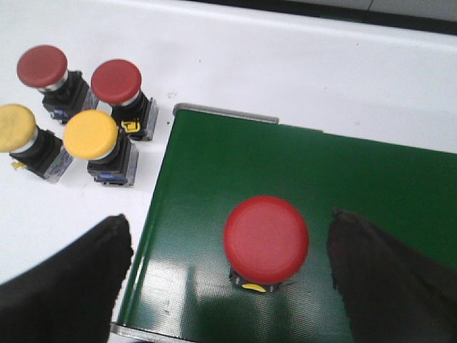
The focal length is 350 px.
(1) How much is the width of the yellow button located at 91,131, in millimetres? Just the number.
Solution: 36
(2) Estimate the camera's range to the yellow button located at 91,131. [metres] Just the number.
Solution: 0.249
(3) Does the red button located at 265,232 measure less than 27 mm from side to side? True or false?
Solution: false
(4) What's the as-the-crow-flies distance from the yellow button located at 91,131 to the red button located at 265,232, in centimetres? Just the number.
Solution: 15.6
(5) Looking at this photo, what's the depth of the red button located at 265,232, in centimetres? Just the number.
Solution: 15.6
